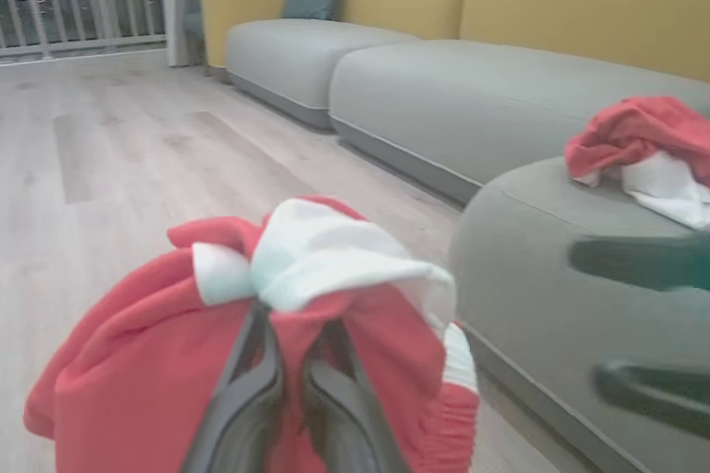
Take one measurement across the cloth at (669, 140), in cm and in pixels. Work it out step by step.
Real size ~ 13.2 cm
Opposite edges: (643, 205), (684, 103)
Size in the image = sqrt((684 - 643)**2 + (205 - 103)**2) = 110 px
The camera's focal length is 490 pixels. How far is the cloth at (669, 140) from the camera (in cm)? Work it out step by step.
Distance from the camera = focal length * real size / size in the image = 490 * 13.2 / 110 = 58.8 cm
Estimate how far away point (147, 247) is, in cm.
129.6
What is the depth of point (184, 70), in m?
3.765
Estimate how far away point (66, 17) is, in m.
3.835
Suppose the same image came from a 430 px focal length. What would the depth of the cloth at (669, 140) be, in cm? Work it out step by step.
Distance from the camera = focal length * real size / size in the image = 430 * 13.2 / 110 = 51.6 cm
